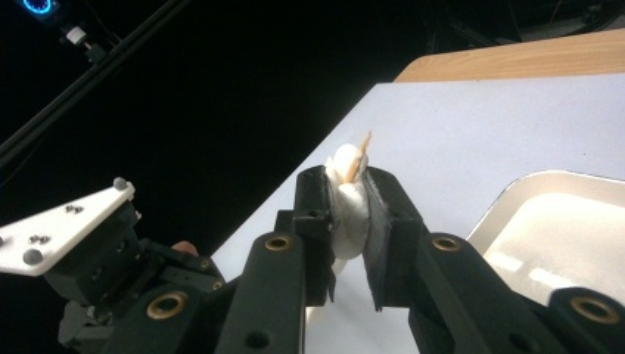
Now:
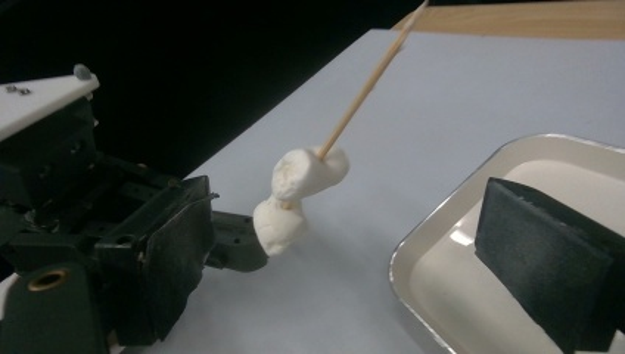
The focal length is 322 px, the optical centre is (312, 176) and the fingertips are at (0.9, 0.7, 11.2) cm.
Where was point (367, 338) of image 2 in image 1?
out of view
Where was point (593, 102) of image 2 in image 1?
[586, 135]
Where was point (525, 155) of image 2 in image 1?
[531, 191]
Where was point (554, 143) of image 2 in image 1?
[555, 179]
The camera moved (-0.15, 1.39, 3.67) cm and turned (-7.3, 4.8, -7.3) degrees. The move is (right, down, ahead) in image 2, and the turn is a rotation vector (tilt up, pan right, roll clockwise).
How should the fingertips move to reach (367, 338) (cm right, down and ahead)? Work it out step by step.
In image 1: out of view, so can't triangulate
Depth by eye ≈ 19.5 cm
Right of the camera = (x − centre x) × depth ÷ focal length = (367 − 312) × 19.5 ÷ 322 = 3.3 cm
Down from the camera = (y − centre y) × depth ÷ focal length = (338 − 176) × 19.5 ÷ 322 = 9.8 cm
From the fingertips = (right, down, depth) − fingertips = (3.3, 9.8, 19.5) − (0.9, 0.7, 11.2) = (2.4, 9.1, 8.3) cm
Is that point where the fingertips would close? no
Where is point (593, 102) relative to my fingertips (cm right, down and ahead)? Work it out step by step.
In image 1: (586, 135)
Lens distortion: small
Without the rotation = (586, 135) rotated by (7.3, -4.8, 7.3) degrees = (552, 129)
Disparity in x = 552 − 593 = -41 px
Pixels from centre = 552 − 312 = 240 px
Depth = (focal length × move right − pixels from centre × move ahead) ÷ disparity = (322 × (-0.15) − 240 × 3.67) ÷ (-41) = (-48.3 − 880.8) ÷ (-41) = -929.1 ÷ (-41) = 22.7 cm
Right of the camera ≈ 20.1 cm
Down from the camera ≈ -5.3 cm
From the fingertips = (right, down, depth) − fingertips = (20.1, -5.3, 22.7) − (0.9, 0.7, 11.2) = (19.2, -6.0, 11.5) cm
Is that point where the fingertips would close? no
